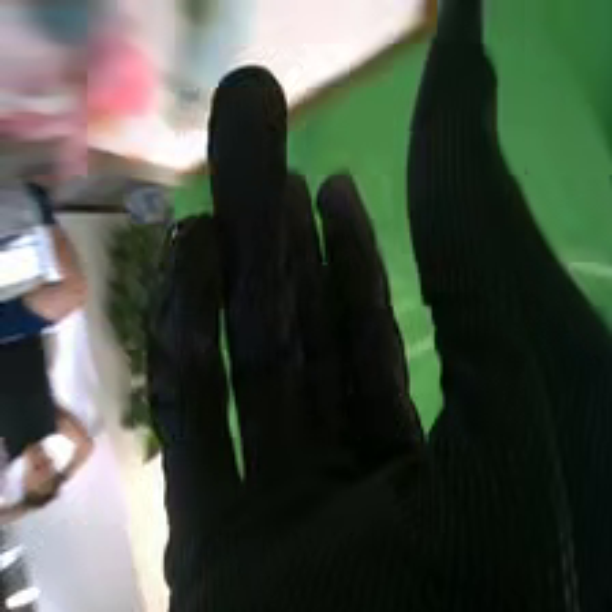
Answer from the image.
which nearer the spot at pixel (386,56) vs the spot at pixel (105,498):
the spot at pixel (386,56)
viewer distance to the spot at pixel (561,36):
424 millimetres
the spot at pixel (83,77) z distance from camera:
184 millimetres
range the spot at pixel (561,36) to the spot at pixel (105,498):
2892 millimetres
